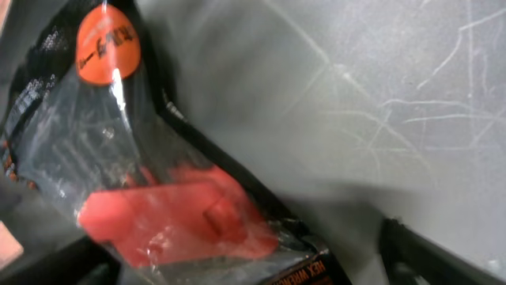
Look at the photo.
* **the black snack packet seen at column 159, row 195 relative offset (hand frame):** Left by 2.6 centimetres, then up by 2.7 centimetres, then back by 1.2 centimetres
